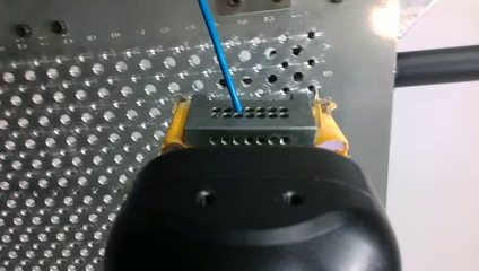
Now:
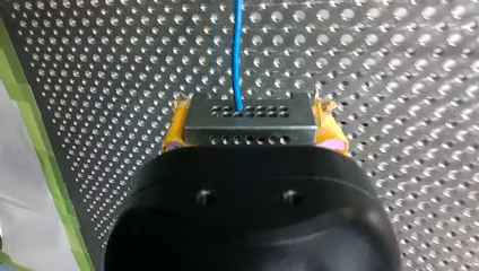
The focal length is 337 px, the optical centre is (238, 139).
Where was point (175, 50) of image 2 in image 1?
out of view
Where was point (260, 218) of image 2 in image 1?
on the gripper
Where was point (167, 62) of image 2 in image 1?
out of view
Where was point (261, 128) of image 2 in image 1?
moved
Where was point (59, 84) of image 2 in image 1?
out of view
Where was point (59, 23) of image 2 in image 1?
out of view
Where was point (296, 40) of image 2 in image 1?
out of view
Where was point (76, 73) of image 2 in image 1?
out of view
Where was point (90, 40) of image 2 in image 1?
out of view
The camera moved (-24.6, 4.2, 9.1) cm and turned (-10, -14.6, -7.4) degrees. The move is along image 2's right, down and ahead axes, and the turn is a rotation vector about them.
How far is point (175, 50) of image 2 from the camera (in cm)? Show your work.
Same point in image 1: out of view, so can't triangulate
Estimated depth ≈ 35.7 cm
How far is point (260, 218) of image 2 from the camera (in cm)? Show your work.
Same point in image 1: it moves with the camera, so can't triangulate
Estimated depth ≈ 7.1 cm
